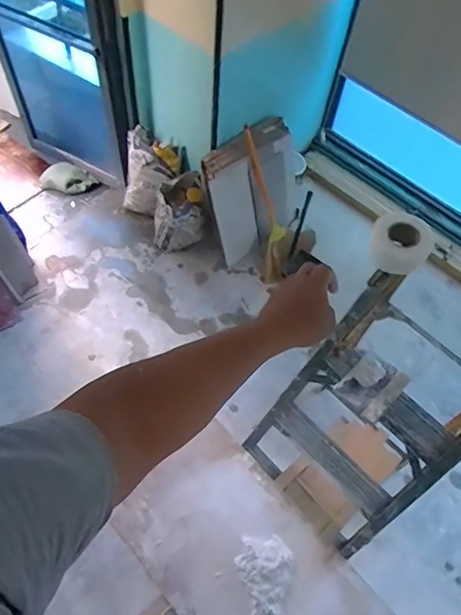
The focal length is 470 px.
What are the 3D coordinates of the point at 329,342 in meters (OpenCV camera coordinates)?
(0.213, 0.077, 1.026)

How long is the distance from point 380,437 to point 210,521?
0.59 m

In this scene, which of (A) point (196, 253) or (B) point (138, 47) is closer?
(B) point (138, 47)

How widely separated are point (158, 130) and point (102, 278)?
2.993ft

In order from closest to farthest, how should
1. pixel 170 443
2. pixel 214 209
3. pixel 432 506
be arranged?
pixel 170 443 → pixel 432 506 → pixel 214 209

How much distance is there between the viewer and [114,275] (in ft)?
9.00

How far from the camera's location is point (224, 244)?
9.245 ft

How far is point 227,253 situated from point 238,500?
1.71m

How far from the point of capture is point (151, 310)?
2613 millimetres

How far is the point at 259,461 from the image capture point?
1.43 metres

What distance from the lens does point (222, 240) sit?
9.172 ft

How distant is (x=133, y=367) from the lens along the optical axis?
1.474 ft

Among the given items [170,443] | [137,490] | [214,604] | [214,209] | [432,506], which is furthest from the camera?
[214,209]

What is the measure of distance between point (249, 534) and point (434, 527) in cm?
136.8

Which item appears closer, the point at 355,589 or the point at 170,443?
the point at 170,443

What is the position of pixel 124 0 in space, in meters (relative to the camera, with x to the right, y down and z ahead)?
(-0.494, -1.433, 2.215)

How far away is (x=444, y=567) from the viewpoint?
214.5 centimetres

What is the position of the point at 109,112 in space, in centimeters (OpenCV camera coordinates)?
(-68.2, -110.0, 267.7)

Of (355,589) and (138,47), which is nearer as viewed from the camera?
(355,589)

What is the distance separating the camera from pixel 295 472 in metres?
1.42

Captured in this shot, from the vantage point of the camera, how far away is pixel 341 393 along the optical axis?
3.351 feet

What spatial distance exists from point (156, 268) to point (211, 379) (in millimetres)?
2372

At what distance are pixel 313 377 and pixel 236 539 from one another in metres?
0.53
